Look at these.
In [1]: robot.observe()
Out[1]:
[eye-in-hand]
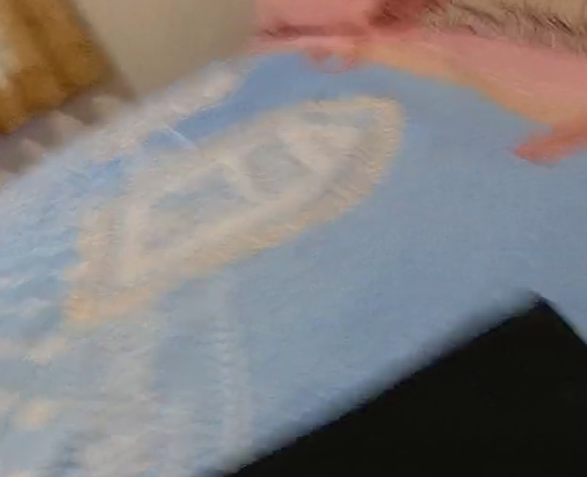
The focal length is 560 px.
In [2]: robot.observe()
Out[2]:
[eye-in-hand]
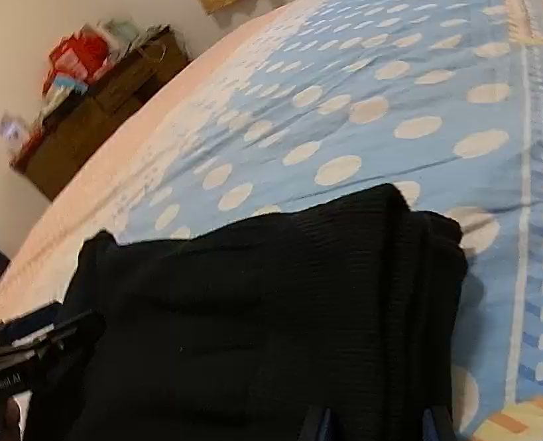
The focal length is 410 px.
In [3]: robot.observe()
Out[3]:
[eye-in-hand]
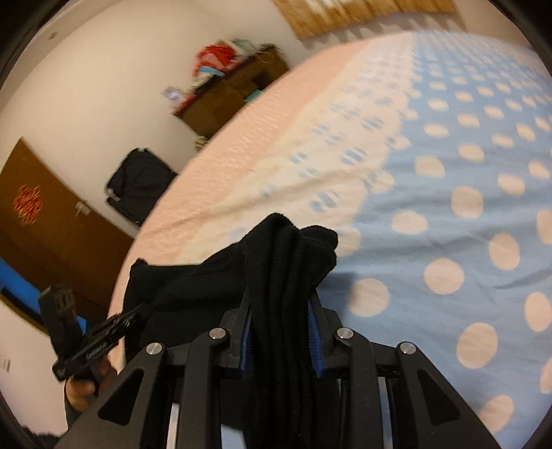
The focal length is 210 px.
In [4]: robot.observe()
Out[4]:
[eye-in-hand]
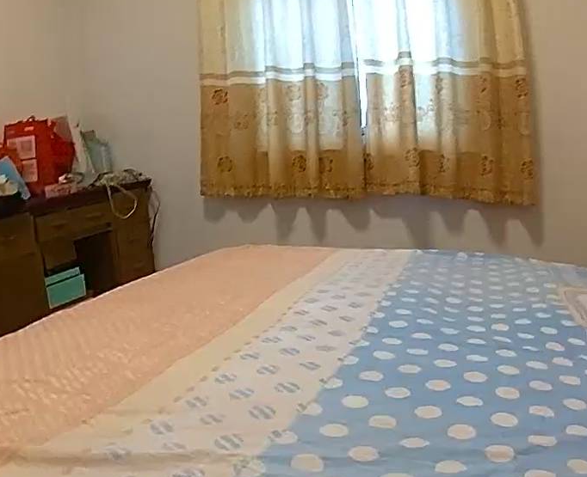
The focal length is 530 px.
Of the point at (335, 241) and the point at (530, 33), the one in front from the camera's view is the point at (530, 33).
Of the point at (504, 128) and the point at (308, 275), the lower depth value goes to the point at (308, 275).
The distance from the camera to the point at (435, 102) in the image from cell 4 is 2165 millimeters.
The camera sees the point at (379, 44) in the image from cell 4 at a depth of 2214 millimeters.
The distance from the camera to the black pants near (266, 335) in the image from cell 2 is 150 millimeters.
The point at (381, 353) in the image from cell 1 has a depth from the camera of 228 millimeters.
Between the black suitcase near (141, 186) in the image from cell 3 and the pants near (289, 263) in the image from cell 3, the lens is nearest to the pants.
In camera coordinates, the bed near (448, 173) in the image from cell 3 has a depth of 139 millimeters.
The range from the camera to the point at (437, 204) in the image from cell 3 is 135 millimeters.
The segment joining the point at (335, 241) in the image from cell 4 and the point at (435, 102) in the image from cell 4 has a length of 808 millimeters.
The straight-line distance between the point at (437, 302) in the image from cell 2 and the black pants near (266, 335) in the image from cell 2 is 65 millimeters.
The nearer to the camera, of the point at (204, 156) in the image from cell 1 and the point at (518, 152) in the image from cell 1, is the point at (518, 152) in the image from cell 1.
